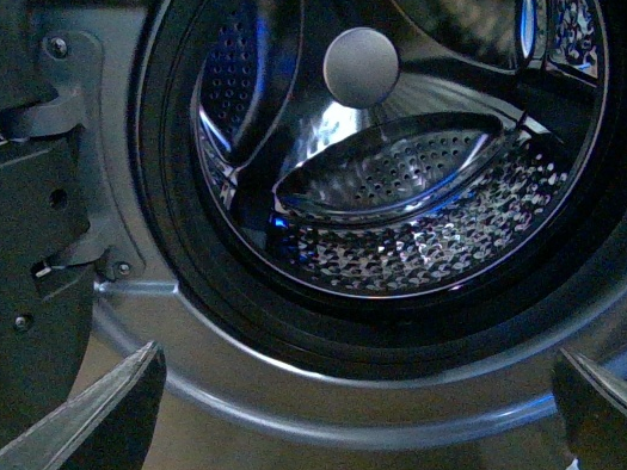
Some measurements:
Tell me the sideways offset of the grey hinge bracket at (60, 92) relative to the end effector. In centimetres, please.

My estimate is 15.1 cm left.

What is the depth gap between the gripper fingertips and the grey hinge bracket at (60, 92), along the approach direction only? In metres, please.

Roughly 0.205 m.

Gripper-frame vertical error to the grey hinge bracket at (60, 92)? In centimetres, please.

It's 2.1 cm up in the gripper's frame.

